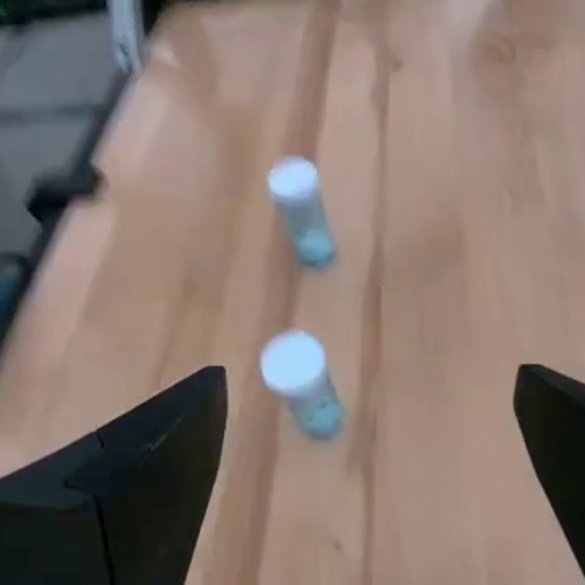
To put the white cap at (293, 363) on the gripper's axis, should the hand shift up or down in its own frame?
down
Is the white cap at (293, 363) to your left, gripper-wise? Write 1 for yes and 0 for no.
1
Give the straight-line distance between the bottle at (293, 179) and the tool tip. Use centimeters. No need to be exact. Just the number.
18
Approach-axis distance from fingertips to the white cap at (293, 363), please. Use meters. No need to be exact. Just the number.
0.09
